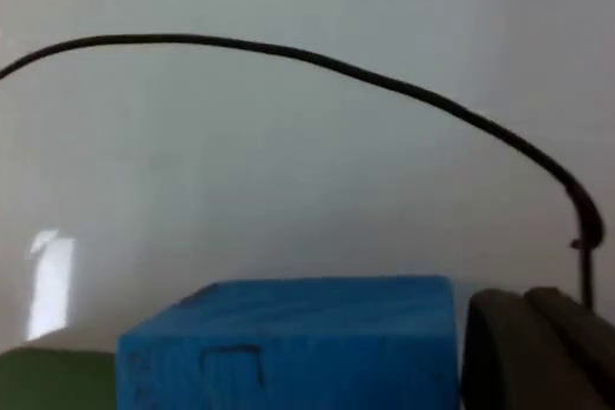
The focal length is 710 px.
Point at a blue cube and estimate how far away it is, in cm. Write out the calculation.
Position in the image: (294, 345)
Endpoints: (119, 343), (455, 343)
Span in the image = 455 - 119 = 336 px
Actual span ≈ 4.8 cm
Distance = focal length × actual span / span in the image = 710 × 4.8 / 336 = 10.1 cm
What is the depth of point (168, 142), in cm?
16.2
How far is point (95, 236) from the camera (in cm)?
16.6
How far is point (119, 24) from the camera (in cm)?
16.7
